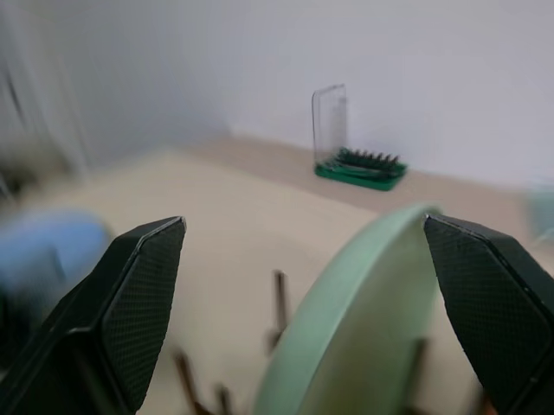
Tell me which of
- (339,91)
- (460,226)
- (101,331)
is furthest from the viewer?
(339,91)

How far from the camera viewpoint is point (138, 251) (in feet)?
0.23

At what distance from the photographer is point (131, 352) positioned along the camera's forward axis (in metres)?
0.07

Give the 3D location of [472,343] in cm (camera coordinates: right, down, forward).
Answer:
(4.5, 3.1, 7.7)

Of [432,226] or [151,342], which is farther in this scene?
[432,226]

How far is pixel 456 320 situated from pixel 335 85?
68.5 cm

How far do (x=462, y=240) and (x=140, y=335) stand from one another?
0.07 metres

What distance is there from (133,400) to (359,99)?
69.6 centimetres

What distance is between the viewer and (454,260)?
8.5 centimetres

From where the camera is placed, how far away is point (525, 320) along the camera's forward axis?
0.06 metres

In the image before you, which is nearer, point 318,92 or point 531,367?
point 531,367

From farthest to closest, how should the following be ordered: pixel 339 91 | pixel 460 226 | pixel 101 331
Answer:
pixel 339 91
pixel 460 226
pixel 101 331

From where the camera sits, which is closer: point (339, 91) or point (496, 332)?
point (496, 332)

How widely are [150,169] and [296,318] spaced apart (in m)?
0.75

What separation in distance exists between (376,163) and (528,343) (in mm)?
632

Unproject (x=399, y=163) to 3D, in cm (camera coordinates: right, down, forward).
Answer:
(24.9, -8.7, 67.3)

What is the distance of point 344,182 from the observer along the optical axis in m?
0.65

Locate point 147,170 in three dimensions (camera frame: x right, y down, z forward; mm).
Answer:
(-288, -85, 785)

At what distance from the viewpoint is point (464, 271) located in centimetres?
7.9

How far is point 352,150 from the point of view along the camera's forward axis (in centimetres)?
73.3

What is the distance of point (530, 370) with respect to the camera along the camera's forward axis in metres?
0.06

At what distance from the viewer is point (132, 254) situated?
6.9 centimetres
